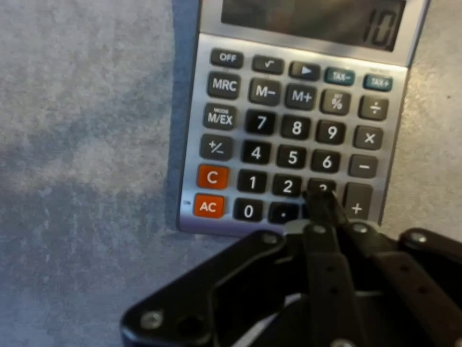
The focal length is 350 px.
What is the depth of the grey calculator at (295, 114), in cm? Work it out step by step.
Real span ≈ 10.2 cm
Edge pixels: (190, 102), (398, 127)
Span in the image = √((398 − 190)² + (127 − 102)²) = 209 px
Depth = focal length × real span ÷ span in the image = 350 × 10.2 ÷ 209 = 17.1 cm
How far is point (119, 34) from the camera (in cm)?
17.0
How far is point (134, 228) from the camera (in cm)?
17.8
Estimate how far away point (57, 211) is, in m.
0.17
